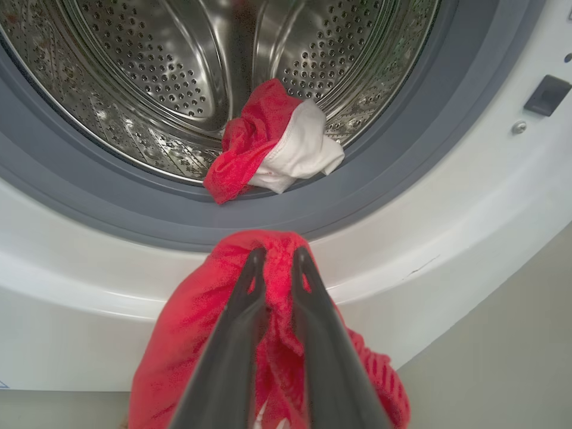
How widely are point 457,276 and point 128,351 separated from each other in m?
0.338

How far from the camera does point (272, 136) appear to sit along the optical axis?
24.5cm

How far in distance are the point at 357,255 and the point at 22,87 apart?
11.19 inches

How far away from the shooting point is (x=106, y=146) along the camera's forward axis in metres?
0.248

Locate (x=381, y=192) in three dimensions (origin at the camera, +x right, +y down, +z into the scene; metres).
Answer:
(0.068, -0.016, 0.208)

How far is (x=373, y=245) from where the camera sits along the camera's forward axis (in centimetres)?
25.0

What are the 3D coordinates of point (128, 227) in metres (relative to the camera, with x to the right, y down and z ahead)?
(-0.116, 0.010, 0.210)

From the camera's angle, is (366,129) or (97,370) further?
(97,370)

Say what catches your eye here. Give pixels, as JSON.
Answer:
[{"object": "bunched red cloth", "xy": [189, 339]}]

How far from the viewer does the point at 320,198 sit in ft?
0.753

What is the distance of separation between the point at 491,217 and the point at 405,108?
108 mm

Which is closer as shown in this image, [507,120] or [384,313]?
[507,120]

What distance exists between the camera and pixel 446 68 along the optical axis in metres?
0.170

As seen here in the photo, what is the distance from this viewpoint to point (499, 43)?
5.70 inches

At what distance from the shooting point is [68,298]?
0.770 ft

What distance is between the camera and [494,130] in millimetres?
185

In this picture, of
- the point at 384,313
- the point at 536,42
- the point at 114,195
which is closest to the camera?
the point at 536,42

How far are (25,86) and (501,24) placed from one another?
0.296 m
